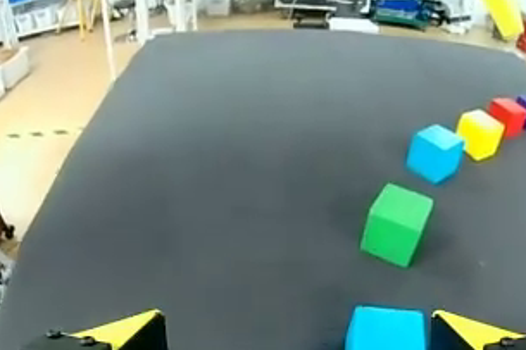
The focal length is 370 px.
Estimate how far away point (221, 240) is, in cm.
20.4
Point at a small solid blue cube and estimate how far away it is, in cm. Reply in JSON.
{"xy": [387, 338], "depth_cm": 13.2}
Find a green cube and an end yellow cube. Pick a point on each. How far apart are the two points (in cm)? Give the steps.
Green cube: pixel (400, 211), depth ≈ 19.1 cm
End yellow cube: pixel (482, 133), depth ≈ 28.2 cm
Gap in the image plane ≈ 11.3 cm
Depth gap = 28.2 - 19.1 = 9.1 cm
Total distance = √(gap in the image plane² + depth gap²) = √(11.3² + 9.1²) = 14.5 cm
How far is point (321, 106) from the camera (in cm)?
34.1
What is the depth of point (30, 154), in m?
1.509
